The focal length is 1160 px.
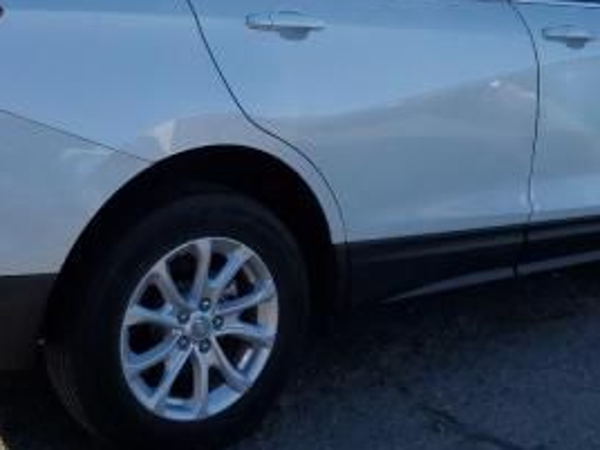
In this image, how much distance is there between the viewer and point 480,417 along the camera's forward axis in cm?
376

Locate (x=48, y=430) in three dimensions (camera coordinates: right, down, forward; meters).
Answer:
(-0.76, 0.62, 3.54)

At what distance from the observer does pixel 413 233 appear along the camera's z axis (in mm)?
3755

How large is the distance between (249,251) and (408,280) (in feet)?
2.23

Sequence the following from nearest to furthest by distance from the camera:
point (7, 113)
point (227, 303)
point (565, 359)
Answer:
point (7, 113)
point (227, 303)
point (565, 359)

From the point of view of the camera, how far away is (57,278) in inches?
119

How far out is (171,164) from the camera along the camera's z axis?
3.19 m

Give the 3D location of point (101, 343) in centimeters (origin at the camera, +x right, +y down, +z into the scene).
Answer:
(-53, 31, 309)

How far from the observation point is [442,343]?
14.3 feet

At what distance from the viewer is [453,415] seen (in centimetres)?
377

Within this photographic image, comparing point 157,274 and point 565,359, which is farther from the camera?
point 565,359

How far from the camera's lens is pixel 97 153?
296cm

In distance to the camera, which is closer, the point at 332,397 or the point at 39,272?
the point at 39,272

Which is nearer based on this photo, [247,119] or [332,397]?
[247,119]

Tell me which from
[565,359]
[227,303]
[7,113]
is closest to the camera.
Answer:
[7,113]

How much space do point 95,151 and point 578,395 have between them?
191cm

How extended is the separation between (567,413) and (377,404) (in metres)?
0.60

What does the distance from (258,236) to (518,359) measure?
52.4 inches

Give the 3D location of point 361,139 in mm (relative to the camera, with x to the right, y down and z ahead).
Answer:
(186, -258, 3504)

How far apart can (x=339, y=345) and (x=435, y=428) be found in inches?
27.9

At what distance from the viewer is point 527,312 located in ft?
15.4

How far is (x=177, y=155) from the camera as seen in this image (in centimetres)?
316

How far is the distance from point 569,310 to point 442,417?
1.22 metres
